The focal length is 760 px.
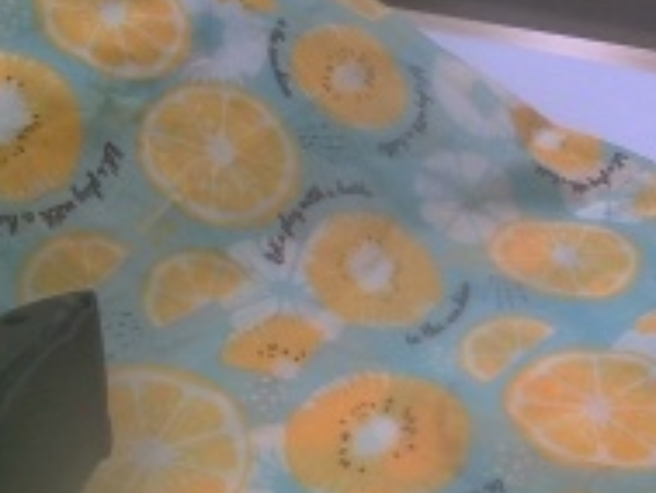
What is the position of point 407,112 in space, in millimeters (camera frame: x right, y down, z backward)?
(32, -52, -295)

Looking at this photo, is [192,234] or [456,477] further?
[192,234]

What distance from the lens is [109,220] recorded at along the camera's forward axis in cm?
23.1

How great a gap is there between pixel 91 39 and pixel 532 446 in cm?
18.2

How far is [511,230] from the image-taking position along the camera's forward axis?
0.281 metres

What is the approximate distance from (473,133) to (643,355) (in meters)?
0.122

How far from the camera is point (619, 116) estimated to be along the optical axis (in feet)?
1.225

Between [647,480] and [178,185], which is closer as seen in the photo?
[647,480]

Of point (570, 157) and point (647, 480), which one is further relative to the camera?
point (570, 157)

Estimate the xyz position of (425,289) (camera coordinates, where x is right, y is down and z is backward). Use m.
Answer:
(0.033, 0.015, -0.251)

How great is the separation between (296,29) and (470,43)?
0.222m

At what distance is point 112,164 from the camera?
0.237m

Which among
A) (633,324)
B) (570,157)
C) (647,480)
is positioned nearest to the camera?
(647,480)

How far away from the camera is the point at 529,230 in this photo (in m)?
0.281

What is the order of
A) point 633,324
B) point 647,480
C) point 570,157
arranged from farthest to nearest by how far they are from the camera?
1. point 570,157
2. point 633,324
3. point 647,480

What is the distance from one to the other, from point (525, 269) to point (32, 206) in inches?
6.27

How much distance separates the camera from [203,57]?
26.5 cm

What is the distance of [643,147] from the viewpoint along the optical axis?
343 mm

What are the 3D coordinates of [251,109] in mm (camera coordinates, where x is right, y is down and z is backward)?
(-26, -47, -265)

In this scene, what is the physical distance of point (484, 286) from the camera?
253 mm

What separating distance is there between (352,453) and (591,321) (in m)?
0.092

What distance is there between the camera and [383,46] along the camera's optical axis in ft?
0.998

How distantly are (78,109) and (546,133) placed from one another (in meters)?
0.186
